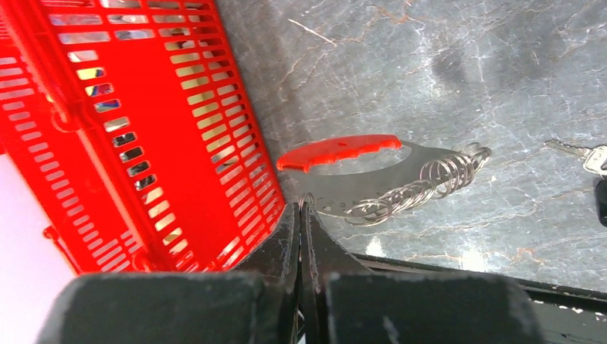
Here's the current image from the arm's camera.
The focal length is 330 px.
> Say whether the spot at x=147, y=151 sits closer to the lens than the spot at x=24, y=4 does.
nope
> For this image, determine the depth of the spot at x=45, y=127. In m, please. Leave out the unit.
0.503
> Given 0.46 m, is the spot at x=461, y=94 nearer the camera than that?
yep
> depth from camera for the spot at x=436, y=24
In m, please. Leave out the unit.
0.306
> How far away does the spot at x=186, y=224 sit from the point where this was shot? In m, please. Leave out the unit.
0.371
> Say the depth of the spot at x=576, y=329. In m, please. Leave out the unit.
0.353
